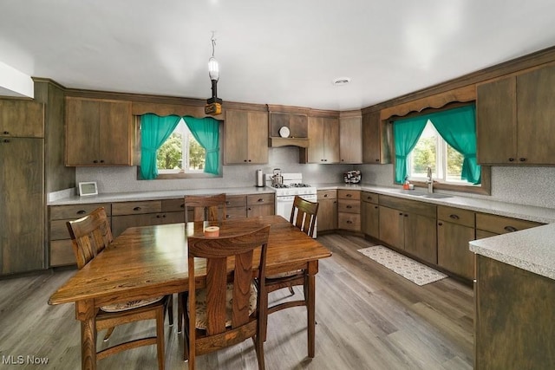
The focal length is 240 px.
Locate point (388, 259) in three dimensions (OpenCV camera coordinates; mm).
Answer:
(1556, 1041, 3379)

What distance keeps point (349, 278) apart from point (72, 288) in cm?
256

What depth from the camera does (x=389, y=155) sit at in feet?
14.2

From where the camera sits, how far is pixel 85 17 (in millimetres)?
1753

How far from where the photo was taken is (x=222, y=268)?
4.05 ft

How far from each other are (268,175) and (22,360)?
11.8 ft

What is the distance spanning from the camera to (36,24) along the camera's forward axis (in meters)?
1.84

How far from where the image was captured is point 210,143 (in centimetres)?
410

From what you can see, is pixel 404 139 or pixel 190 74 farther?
pixel 404 139

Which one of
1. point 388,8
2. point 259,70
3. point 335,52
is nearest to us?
point 388,8

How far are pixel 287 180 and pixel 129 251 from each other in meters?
3.34

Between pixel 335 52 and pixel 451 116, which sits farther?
pixel 451 116

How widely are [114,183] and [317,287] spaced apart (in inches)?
132

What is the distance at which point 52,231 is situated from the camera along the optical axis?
2.97 m

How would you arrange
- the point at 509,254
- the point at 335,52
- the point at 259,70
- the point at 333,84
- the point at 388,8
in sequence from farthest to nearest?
the point at 333,84 > the point at 259,70 > the point at 335,52 > the point at 388,8 > the point at 509,254

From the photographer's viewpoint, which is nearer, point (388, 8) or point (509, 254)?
point (509, 254)

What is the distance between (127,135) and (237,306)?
3.21 metres

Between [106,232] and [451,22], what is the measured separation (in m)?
3.15

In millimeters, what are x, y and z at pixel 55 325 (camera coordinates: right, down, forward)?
(-1878, 1191, 2051)

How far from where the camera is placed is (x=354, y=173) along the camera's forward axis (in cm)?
497

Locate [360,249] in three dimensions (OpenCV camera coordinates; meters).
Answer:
(1.28, 1.01, 3.75)

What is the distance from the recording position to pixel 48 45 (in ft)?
7.06

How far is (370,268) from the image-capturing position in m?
3.11
